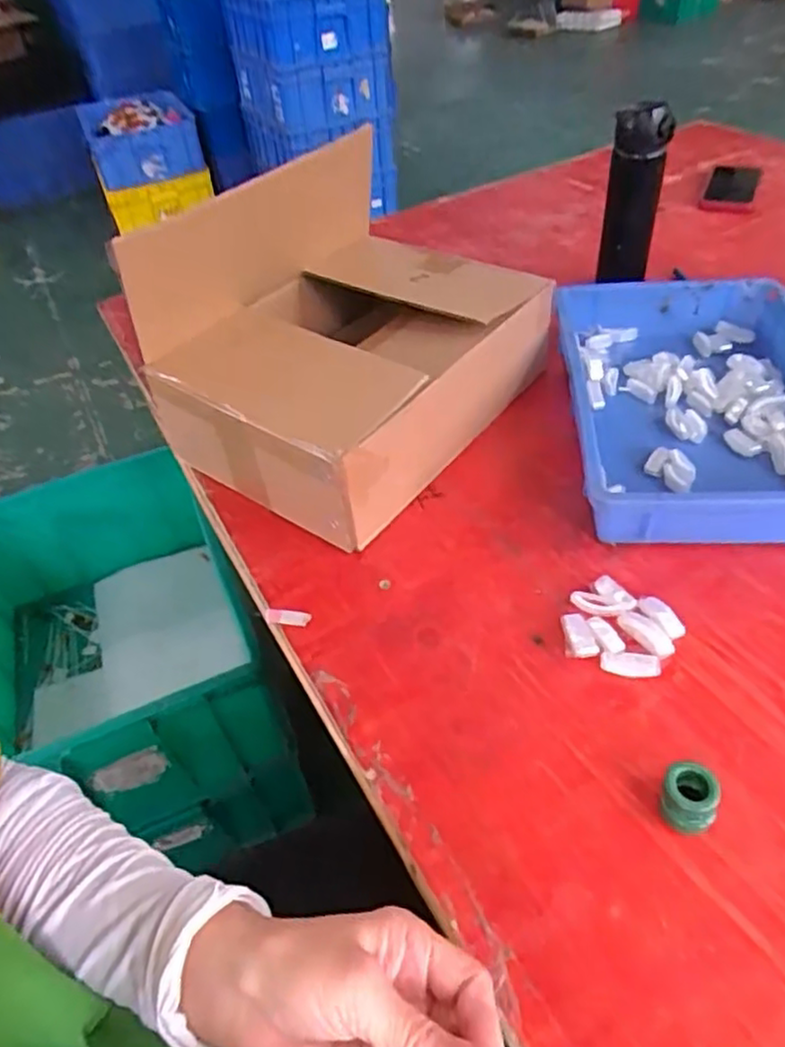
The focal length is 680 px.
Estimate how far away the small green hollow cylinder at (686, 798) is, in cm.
40.9
